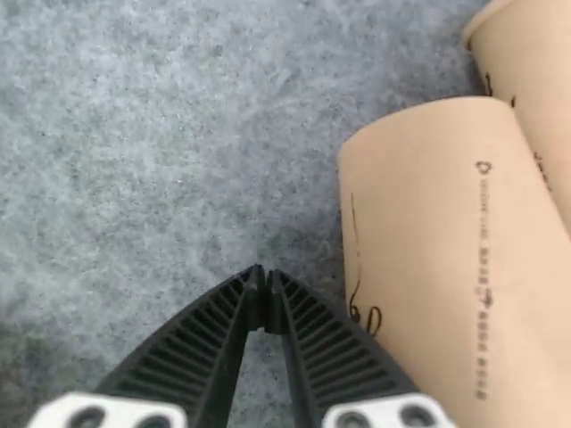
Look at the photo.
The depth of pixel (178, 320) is 0.100 m.
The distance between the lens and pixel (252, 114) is 0.152 m.
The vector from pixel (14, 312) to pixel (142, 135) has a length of 0.074 m.
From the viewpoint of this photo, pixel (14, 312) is 0.136 m away.
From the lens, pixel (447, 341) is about 0.093 m away.
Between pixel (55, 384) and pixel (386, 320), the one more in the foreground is pixel (386, 320).
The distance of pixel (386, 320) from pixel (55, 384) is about 0.111 m.
